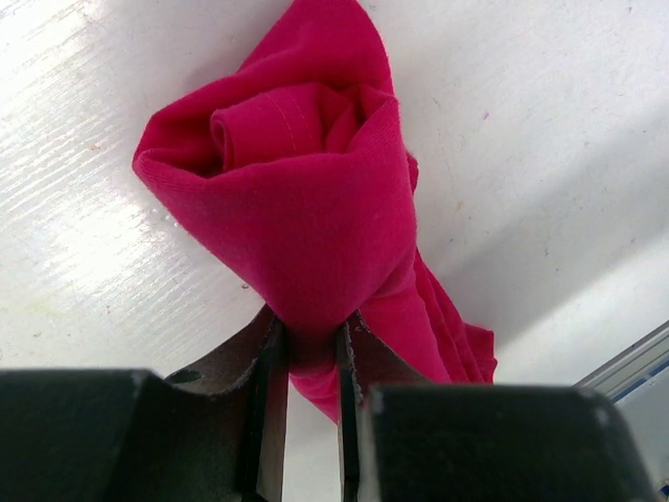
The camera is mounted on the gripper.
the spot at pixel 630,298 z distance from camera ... 30.5 cm
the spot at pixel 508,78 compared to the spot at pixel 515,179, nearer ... The spot at pixel 508,78
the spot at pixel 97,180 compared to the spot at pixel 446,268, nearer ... The spot at pixel 97,180
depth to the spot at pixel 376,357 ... 8.8 cm
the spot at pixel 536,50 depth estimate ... 16.5 cm
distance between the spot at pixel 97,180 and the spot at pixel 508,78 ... 16.1 cm
